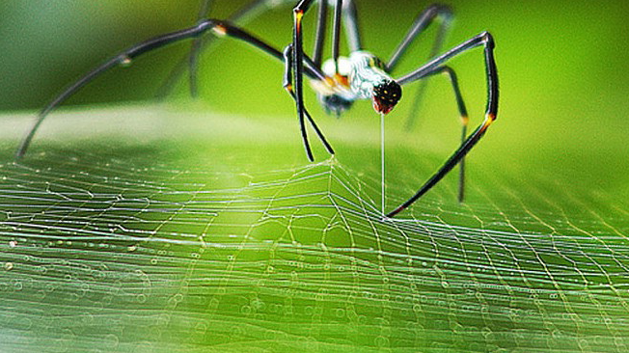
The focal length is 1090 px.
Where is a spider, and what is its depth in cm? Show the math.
Location: (329, 71)
Endpoints: (78, 79), (495, 83)
Size in the image = sqrt((495 - 78)^2 + (83 - 79)^2) = 417 px
True size ≈ 7.5 cm
Distance = focal length * true size / size in the image = 1090 * 7.5 / 417 = 19.6 cm
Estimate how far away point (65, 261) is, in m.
0.139
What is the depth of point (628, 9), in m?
0.275
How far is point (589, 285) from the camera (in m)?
0.145
